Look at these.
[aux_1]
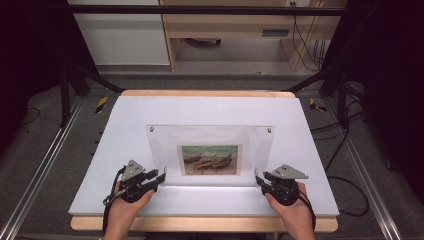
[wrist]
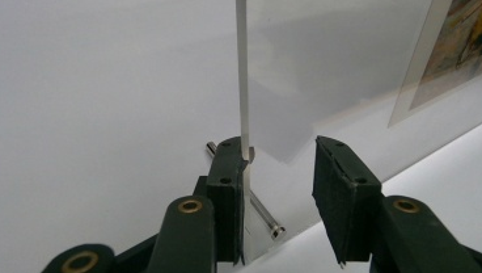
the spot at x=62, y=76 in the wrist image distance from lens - 199 millimetres.
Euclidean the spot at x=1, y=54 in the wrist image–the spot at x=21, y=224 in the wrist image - 139 millimetres.
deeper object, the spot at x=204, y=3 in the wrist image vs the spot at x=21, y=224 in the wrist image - The spot at x=204, y=3 in the wrist image.
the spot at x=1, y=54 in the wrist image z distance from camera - 207 millimetres.
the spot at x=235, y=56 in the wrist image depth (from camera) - 231 millimetres.
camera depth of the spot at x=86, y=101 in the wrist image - 187 millimetres.
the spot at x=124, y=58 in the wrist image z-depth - 217 millimetres.
